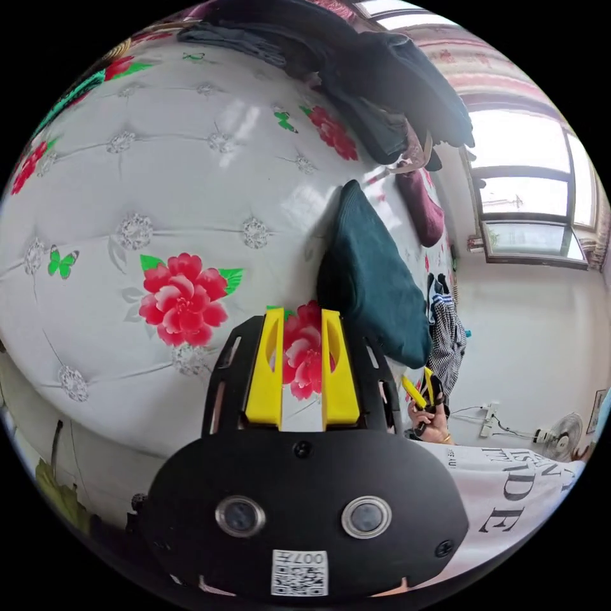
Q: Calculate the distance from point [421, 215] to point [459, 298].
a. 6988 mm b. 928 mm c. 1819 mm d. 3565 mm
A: c
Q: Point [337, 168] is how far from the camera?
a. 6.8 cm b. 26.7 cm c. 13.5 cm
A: b
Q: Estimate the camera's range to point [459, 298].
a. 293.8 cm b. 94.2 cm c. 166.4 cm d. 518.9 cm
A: c
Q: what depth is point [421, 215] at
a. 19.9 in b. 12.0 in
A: a
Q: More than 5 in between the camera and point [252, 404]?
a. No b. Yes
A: a
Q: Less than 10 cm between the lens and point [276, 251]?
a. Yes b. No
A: b
